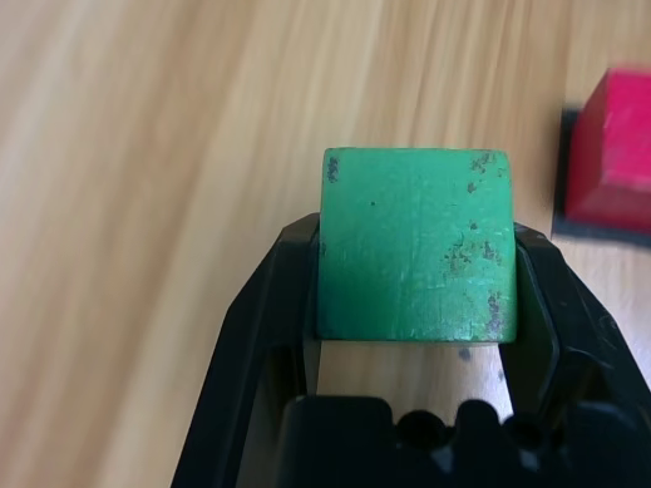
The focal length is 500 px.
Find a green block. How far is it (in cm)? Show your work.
Pixel: (417, 244)
Endpoints: (318, 242), (514, 248)
Size in the image = √((514 - 318)² + (248 - 242)²) = 196 px
Physical size ≈ 3.9 cm
Distance = focal length × physical size / size in the image = 500 × 3.9 / 196 = 9.9 cm
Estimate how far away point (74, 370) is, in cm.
17.2
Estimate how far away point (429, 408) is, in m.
0.156
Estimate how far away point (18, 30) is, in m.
0.225
